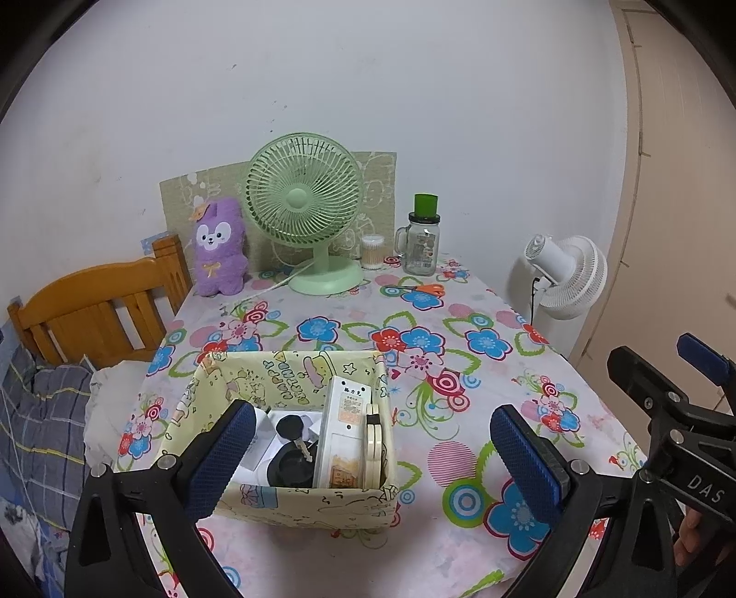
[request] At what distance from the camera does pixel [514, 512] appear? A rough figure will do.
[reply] It's about 21 centimetres away.
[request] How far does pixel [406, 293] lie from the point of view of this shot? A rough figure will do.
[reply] The camera is 58 centimetres from pixel [406, 293].
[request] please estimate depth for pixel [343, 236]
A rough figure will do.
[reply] It's about 71 centimetres away.
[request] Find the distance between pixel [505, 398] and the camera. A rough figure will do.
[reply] Maybe 35 centimetres.
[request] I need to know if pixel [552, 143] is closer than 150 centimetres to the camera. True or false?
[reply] true
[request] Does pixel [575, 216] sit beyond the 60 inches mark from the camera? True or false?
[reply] false
